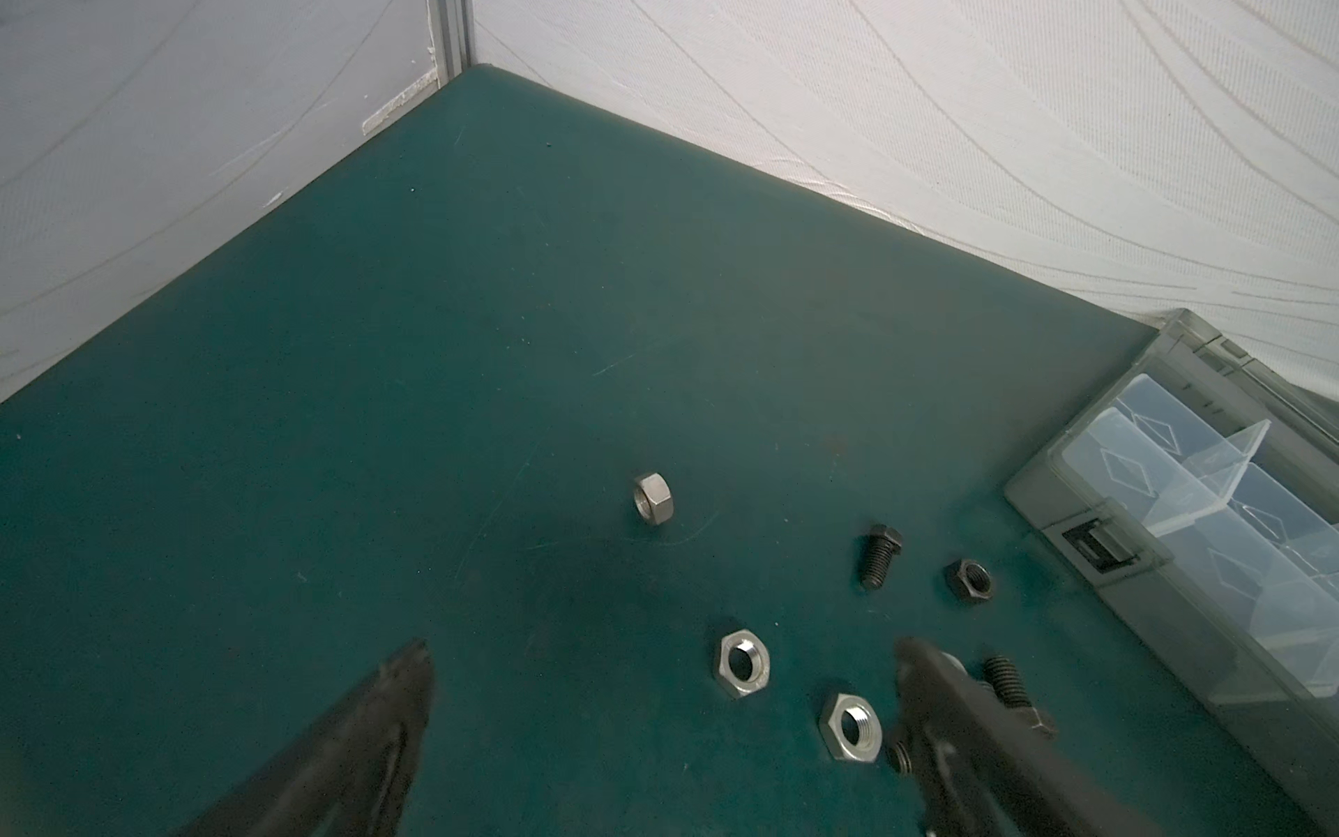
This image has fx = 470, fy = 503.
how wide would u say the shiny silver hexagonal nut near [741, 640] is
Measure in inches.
1.1 inches wide.
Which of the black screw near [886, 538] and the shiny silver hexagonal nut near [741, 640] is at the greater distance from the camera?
The black screw lies farther out.
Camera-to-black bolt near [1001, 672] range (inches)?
Maybe 9.3 inches.
